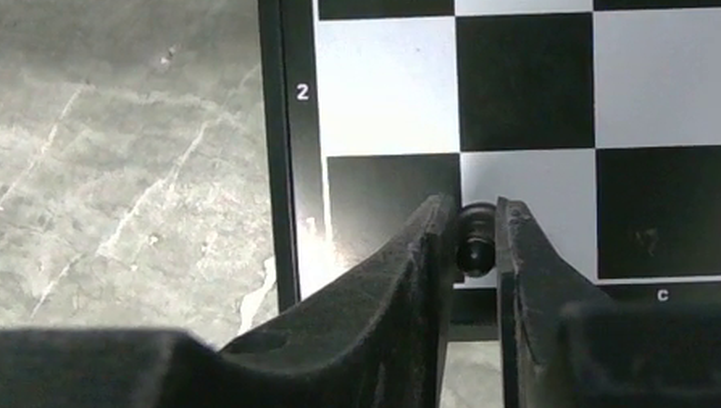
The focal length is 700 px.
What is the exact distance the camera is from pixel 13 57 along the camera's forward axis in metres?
0.199

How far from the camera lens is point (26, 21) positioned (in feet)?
0.642

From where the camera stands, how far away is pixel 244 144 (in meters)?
0.191

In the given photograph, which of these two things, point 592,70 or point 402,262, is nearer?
point 402,262

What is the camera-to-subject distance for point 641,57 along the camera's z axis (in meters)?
0.149

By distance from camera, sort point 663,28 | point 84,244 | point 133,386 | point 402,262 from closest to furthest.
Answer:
point 133,386
point 402,262
point 663,28
point 84,244

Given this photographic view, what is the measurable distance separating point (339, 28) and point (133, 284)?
3.62 inches

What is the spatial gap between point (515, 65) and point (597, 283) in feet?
0.182

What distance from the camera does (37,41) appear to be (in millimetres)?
196

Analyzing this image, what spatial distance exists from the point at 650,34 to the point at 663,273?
0.057 metres

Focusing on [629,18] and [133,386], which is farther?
[629,18]

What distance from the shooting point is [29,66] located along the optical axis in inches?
7.80

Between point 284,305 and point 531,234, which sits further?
point 284,305

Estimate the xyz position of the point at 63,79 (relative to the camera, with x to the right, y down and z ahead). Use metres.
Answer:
(-0.075, -0.033, 0.197)

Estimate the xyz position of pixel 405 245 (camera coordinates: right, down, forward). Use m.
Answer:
(0.008, 0.007, 0.115)

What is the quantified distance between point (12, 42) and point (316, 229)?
0.313 ft

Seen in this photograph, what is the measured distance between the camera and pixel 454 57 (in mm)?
159

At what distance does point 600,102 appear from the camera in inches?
6.04

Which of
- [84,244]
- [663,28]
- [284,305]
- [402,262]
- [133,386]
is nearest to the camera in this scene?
[133,386]

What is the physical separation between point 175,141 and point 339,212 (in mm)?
52

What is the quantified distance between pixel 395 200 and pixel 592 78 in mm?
54

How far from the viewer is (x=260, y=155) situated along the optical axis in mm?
190

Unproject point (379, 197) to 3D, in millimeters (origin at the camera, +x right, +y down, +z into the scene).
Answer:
(5, -2, 169)
